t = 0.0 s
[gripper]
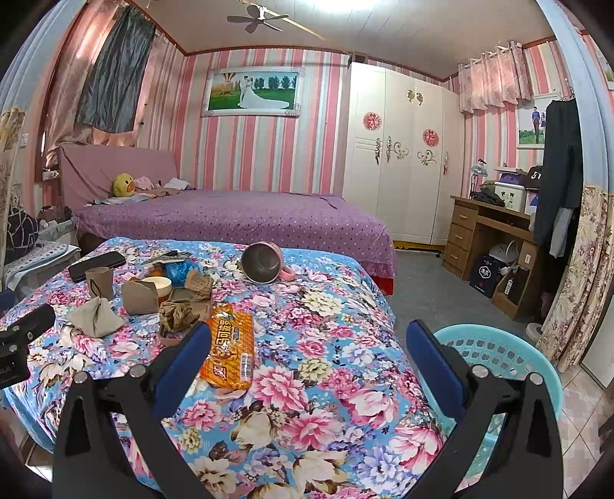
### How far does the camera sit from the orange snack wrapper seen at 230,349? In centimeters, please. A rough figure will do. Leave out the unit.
25

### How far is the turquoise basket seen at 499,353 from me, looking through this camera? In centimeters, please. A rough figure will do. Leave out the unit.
28

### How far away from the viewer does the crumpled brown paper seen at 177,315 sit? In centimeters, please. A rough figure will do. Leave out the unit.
25

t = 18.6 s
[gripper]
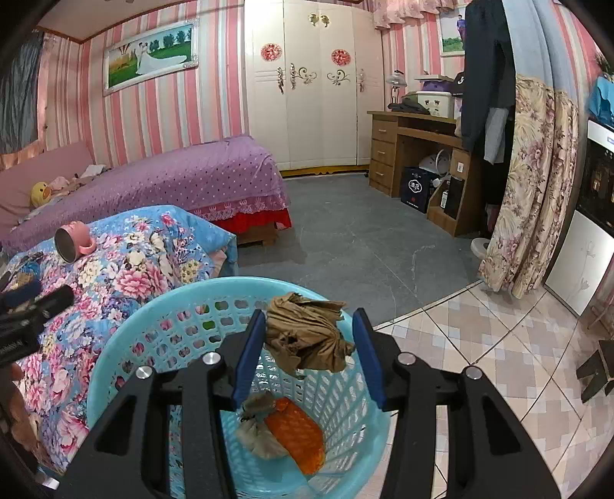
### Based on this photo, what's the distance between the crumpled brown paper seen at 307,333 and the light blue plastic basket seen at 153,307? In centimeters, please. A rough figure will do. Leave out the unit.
19

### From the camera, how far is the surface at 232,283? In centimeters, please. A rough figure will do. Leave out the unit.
24

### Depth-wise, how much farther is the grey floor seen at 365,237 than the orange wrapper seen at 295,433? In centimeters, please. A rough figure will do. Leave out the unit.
106

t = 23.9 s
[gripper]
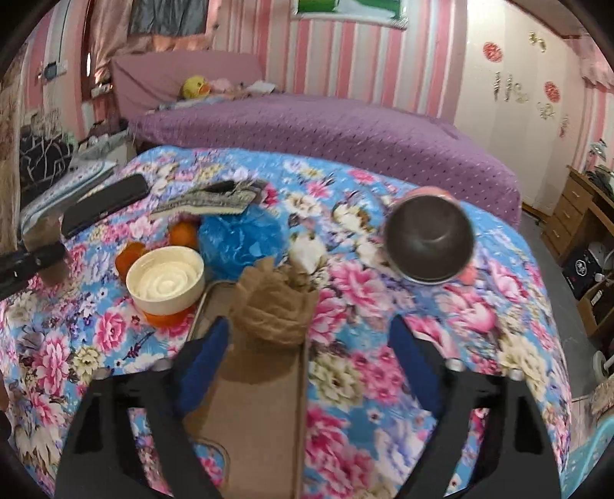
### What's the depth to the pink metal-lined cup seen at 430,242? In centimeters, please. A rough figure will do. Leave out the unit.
20

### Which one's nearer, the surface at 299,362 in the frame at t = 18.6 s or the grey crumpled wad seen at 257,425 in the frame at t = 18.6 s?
surface at 299,362 in the frame at t = 18.6 s

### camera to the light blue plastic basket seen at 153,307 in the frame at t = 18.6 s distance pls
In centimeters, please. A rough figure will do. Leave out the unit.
20

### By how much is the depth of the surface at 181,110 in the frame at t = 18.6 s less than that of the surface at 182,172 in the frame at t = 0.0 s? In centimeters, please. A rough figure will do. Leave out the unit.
64

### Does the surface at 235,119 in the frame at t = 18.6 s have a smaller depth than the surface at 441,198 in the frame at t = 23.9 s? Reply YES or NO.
NO

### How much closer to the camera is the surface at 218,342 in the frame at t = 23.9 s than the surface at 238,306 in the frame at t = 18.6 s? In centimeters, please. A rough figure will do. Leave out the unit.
16

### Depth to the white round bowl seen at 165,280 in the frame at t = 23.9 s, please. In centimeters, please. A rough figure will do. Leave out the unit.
14

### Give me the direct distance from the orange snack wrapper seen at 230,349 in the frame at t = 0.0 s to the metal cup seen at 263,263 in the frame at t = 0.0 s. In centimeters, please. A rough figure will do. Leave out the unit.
24

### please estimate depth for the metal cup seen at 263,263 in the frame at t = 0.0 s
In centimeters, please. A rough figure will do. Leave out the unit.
47

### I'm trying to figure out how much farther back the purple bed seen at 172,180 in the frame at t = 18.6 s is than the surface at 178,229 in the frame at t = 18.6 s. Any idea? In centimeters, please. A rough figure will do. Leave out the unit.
47

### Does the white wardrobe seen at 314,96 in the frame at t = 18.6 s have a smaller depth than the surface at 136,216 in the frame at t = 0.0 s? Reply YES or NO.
NO

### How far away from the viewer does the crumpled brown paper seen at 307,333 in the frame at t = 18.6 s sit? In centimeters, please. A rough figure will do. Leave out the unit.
11

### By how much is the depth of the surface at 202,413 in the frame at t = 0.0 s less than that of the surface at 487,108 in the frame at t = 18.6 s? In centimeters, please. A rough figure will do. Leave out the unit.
56

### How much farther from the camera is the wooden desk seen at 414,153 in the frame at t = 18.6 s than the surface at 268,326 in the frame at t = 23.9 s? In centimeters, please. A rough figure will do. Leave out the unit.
158

